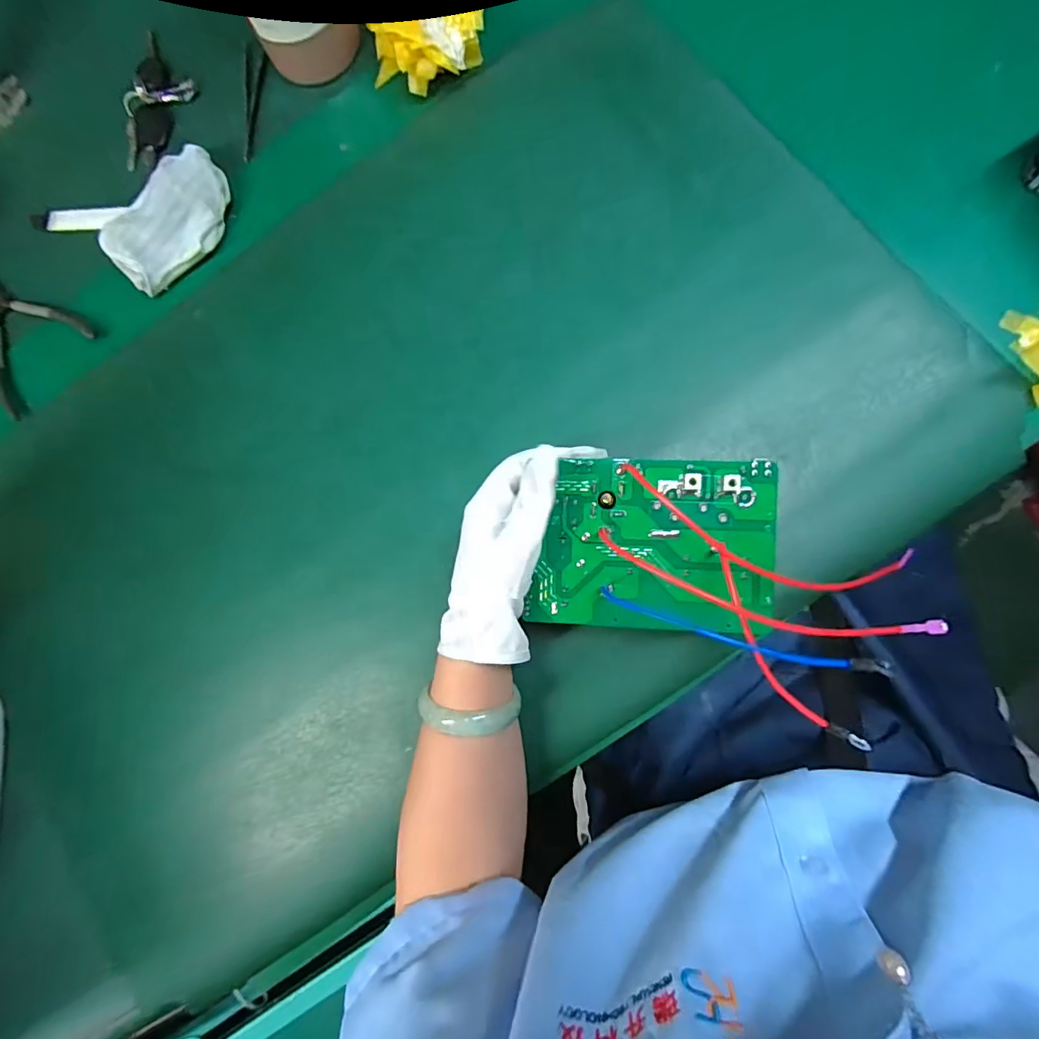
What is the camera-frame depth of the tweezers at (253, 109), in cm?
48.2
